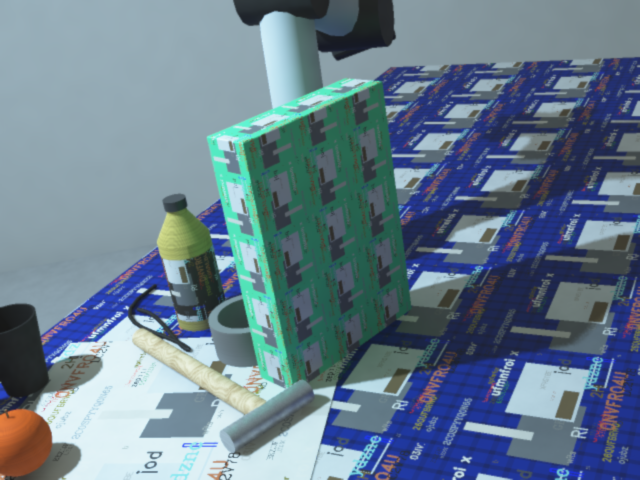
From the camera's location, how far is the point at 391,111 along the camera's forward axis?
1.879 meters

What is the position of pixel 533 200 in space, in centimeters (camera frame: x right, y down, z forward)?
(33.7, -6.2, 132.9)

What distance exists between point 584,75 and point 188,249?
1.184m

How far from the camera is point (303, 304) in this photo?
3.072 ft

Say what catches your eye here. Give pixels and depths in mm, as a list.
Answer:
- cup [21,351]: 1012 mm
- bottle [189,265]: 1081 mm

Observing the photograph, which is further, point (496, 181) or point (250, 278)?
point (496, 181)

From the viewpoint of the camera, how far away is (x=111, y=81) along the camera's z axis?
135.39 inches

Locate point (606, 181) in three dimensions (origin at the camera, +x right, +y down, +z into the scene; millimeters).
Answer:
(459, -94, 1350)

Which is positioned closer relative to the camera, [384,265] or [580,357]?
[580,357]

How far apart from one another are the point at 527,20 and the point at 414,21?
477 millimetres

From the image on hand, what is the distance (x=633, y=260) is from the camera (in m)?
1.108

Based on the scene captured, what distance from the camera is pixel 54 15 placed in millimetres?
3313

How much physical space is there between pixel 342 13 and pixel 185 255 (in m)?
0.396

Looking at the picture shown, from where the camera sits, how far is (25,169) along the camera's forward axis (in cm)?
355.2

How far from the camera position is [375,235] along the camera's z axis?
1.002m

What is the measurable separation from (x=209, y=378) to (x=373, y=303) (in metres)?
0.216

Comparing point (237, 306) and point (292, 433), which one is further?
point (237, 306)

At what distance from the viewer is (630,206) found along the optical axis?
125.5cm
